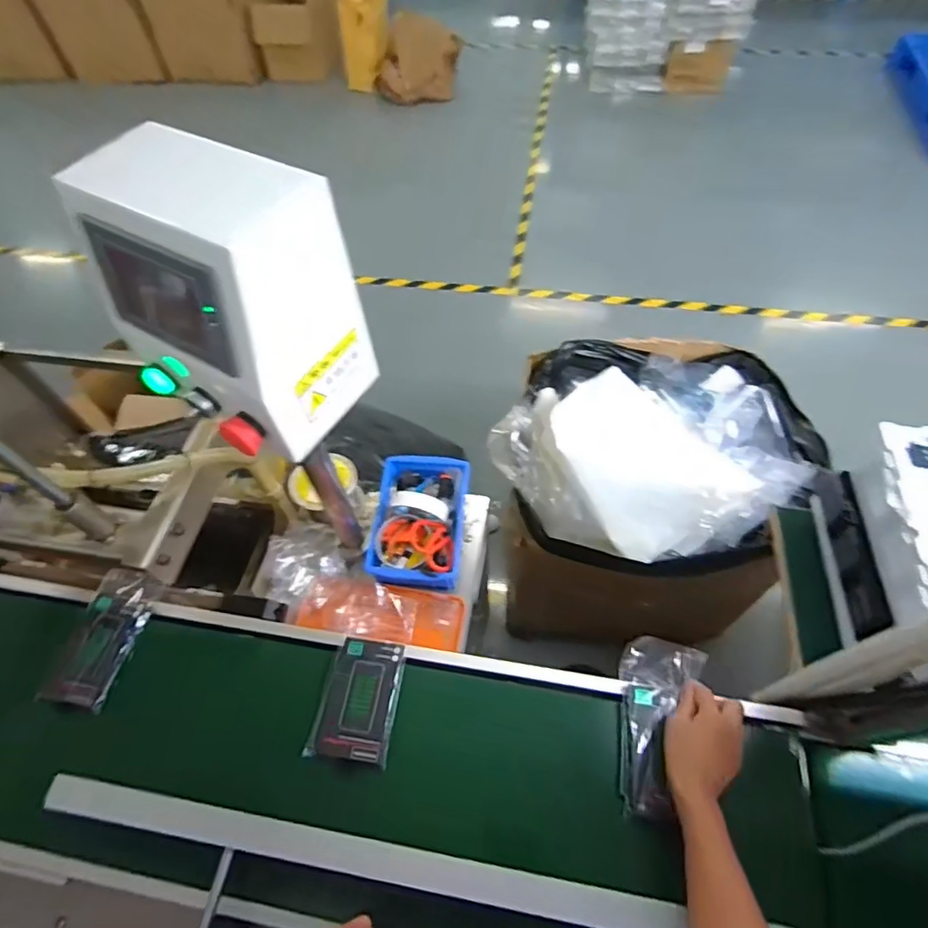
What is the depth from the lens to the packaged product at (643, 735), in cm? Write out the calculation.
Opposite edges: (669, 641), (631, 815)
Real size parallel to the image plane ≈ 20.1 cm
Apparent size = √((669 − 631)² + (815 − 641)²) = 178 px
Focal length ≈ 550 px
Depth = focal length × real size ÷ apparent size = 550 × 20.1 ÷ 178 = 62.1 cm
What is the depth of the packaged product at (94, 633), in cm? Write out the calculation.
Opposite edges: (139, 569), (65, 705)
Real size parallel to the image plane ≈ 20.3 cm
Apparent size = √((139 − 65)² + (705 − 569)²) = 155 px
Depth = focal length × real size ÷ apparent size = 550 × 20.3 ÷ 155 = 72.0 cm
